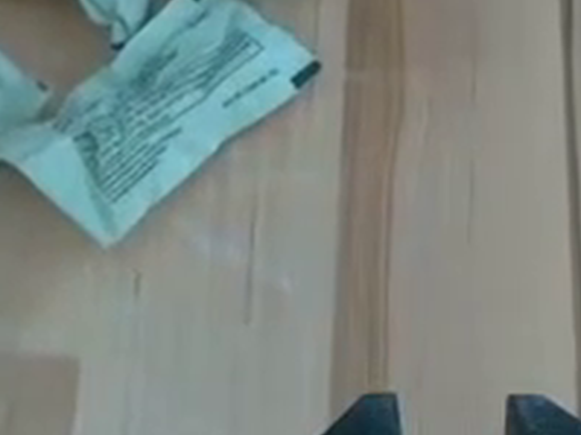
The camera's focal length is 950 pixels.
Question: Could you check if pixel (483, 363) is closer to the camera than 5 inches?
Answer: No.

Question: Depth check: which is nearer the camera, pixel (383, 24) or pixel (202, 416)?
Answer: Pixel (202, 416).

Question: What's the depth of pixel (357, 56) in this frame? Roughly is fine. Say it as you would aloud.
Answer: Seven inches.

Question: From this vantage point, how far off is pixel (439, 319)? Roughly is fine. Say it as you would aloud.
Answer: Seven inches.

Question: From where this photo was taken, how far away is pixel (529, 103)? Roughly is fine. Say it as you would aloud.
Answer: Seven inches.

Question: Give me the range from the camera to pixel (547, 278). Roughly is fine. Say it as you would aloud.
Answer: Seven inches.

